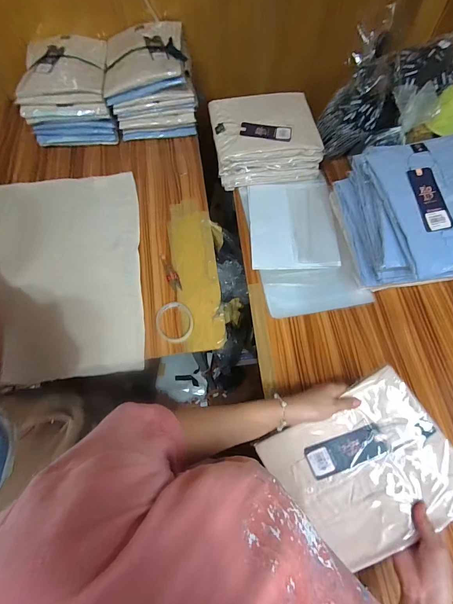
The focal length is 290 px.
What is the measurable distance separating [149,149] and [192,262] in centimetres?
42.1

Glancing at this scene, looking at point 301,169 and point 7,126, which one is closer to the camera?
point 301,169

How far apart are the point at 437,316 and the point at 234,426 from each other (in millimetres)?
529

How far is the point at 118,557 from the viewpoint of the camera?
5.26 inches

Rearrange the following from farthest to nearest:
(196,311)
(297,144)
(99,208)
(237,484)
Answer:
(99,208)
(297,144)
(196,311)
(237,484)

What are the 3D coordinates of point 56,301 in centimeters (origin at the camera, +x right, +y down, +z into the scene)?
(-38.4, -0.1, 66.3)

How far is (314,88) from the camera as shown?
1043 mm

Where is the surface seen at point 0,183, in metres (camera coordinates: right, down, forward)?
(-0.619, -0.324, 0.817)

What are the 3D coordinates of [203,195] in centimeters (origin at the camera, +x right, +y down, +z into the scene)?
(-6.2, -28.1, 79.6)

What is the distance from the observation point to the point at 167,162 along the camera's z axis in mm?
862

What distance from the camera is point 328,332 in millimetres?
628

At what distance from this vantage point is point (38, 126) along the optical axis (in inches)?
32.00

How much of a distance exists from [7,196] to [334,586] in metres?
1.024

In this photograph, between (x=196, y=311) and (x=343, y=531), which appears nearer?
(x=343, y=531)

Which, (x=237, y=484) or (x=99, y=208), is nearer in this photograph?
(x=237, y=484)

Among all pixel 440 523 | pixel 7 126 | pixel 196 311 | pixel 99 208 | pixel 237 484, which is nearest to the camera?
pixel 237 484

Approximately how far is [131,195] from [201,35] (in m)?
0.557

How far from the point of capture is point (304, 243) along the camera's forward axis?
704 millimetres

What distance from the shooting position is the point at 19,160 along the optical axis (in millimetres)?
870

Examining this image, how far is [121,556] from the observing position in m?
0.135

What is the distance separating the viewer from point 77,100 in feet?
2.581

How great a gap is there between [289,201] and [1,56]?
0.985 meters

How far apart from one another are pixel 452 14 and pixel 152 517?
1276 millimetres
